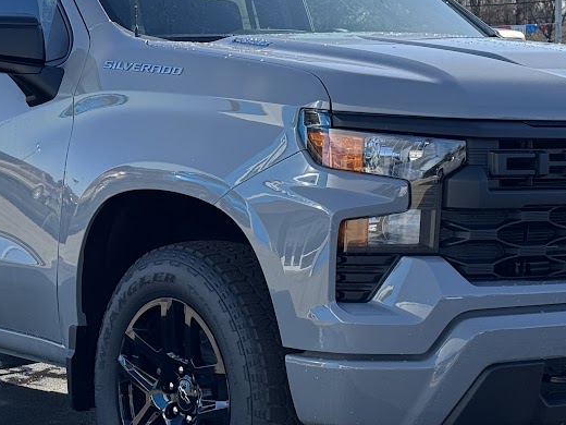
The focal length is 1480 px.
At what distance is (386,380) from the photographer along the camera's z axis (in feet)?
12.7

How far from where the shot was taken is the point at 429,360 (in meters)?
3.83

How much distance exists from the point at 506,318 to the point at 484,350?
0.11 m

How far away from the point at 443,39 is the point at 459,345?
62.0 inches

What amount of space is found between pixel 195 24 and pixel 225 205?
1.03 metres

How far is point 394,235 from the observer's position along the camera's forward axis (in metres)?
3.88

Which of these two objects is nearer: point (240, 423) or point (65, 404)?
point (240, 423)

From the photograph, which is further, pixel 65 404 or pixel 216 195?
pixel 65 404

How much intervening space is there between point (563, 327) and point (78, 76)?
70.6 inches

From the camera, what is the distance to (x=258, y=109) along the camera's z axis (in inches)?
163

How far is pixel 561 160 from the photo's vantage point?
398 cm

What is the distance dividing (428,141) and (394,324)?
489 mm

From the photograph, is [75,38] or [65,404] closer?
[75,38]

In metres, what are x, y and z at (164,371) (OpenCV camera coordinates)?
(-0.36, 0.48, 4.48)

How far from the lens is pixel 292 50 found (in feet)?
14.6

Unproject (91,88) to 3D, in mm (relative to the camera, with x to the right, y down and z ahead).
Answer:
(-610, -395, 4703)

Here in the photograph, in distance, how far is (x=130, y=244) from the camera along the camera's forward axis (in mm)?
4816

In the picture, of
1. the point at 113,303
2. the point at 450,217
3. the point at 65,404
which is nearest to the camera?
the point at 450,217

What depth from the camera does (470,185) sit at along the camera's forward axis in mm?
3852

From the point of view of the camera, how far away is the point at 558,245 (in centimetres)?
399

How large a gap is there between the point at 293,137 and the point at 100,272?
1079 mm

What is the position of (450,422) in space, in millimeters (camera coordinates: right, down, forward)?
(435, 546, 3887)

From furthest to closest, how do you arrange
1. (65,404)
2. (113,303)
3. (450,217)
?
(65,404)
(113,303)
(450,217)
